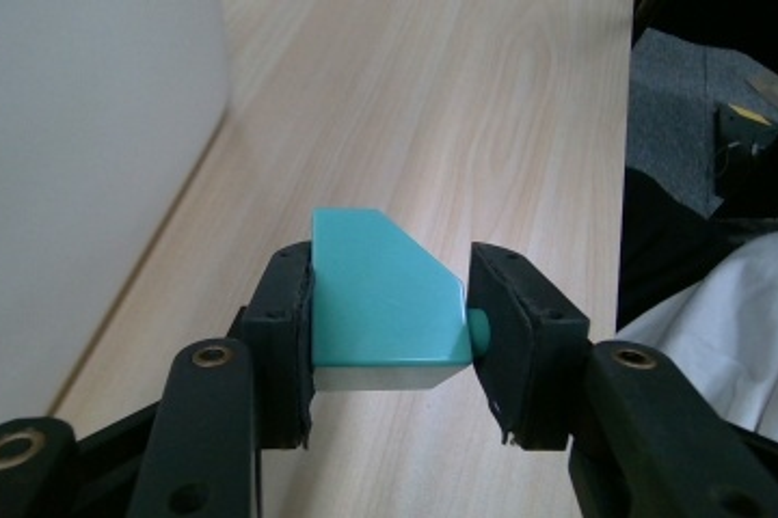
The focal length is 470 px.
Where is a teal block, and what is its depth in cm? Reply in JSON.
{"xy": [390, 329], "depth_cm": 9.1}
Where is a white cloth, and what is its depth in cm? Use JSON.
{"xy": [733, 329], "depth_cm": 23.2}
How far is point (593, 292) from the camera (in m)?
0.20
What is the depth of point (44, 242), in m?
0.12
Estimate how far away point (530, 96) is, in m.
0.26
